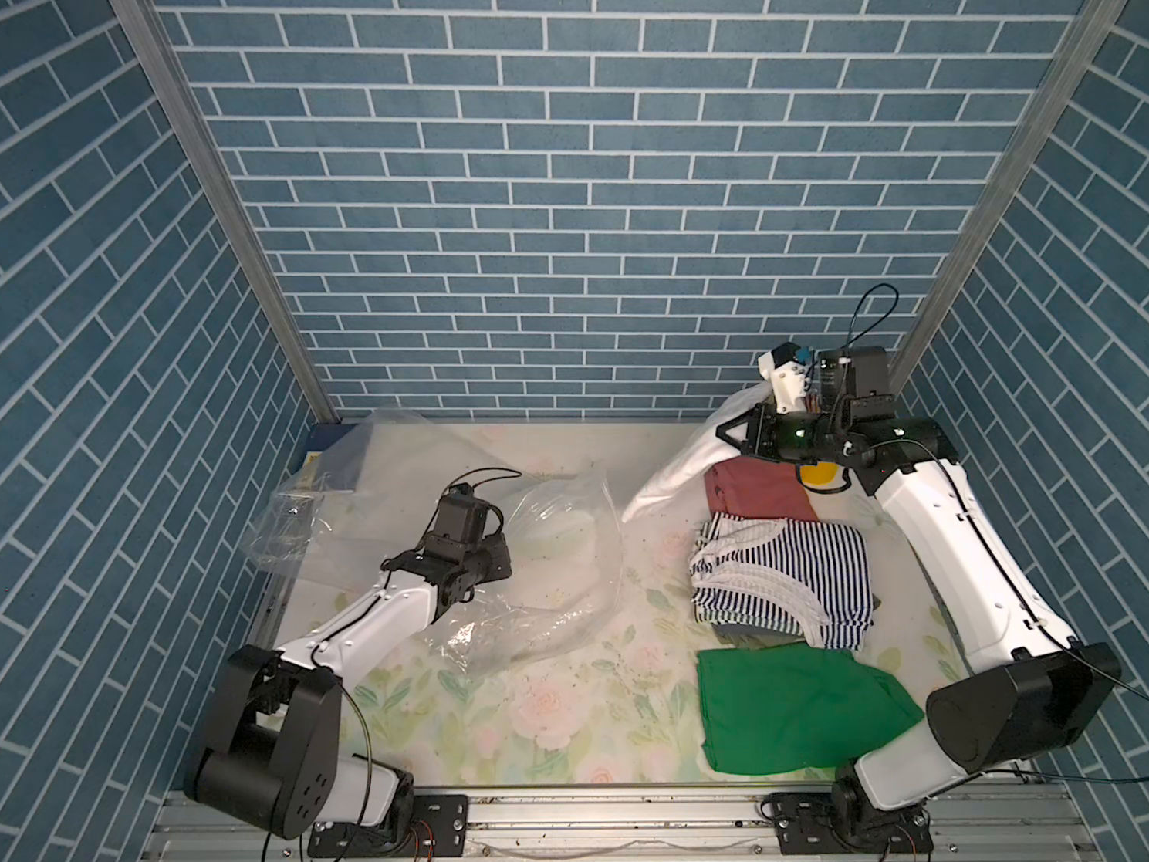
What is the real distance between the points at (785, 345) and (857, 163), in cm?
39.0
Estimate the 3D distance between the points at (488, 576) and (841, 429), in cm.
50.1
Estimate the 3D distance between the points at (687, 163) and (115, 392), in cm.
82.9
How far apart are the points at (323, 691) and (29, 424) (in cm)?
44.2
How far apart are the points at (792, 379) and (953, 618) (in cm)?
32.7
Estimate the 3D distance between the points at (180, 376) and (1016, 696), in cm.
100.6
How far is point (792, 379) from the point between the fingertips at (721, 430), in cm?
12.0
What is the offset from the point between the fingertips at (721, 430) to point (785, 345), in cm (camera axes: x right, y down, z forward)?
6.0, -9.9, -7.7
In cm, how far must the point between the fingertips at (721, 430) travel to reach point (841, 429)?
21.4
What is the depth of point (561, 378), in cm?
117.3
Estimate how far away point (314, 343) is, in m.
1.11
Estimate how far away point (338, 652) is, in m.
0.48
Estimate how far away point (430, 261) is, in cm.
97.8
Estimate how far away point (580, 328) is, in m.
1.09
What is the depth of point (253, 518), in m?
0.98
